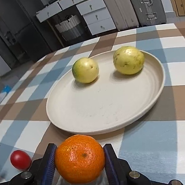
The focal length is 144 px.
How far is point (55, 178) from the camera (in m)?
0.15
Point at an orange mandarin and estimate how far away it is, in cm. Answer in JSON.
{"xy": [80, 162], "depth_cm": 9.4}
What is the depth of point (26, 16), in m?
1.52
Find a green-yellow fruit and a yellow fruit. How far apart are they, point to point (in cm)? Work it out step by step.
Green-yellow fruit: pixel (85, 70), depth: about 21.5 cm
Yellow fruit: pixel (129, 60), depth: about 17.8 cm
Offset in the image plane: about 5.9 cm
Depth offset = 21.5 - 17.8 = 3.7 cm
Distance = sqrt(offset in the image plane^2 + depth offset^2) = sqrt(5.9^2 + 3.7^2) = 7.0 cm
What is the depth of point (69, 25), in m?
1.57
